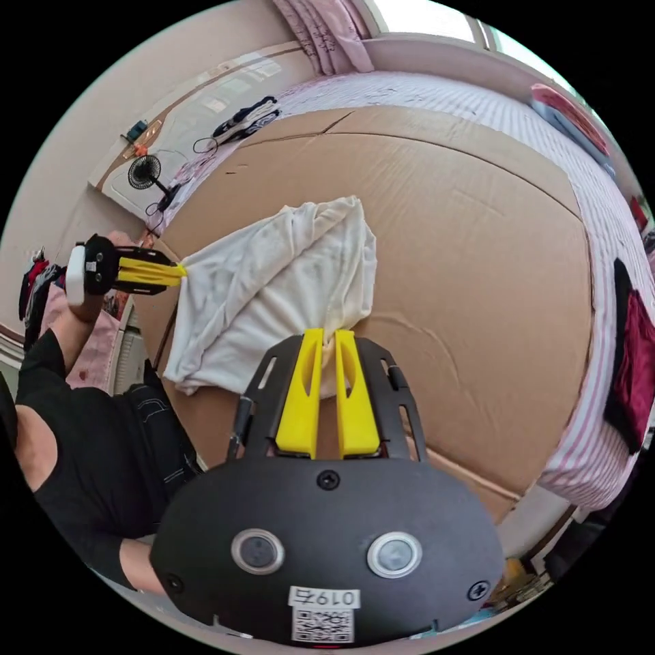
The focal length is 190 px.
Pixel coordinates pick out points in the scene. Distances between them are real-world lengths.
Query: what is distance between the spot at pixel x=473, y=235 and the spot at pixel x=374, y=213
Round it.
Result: 17cm.
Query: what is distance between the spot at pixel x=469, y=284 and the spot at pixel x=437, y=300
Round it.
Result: 6cm.
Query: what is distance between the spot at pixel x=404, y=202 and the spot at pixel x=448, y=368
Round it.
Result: 28cm.
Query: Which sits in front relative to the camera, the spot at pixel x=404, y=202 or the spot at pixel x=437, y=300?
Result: The spot at pixel x=437, y=300.
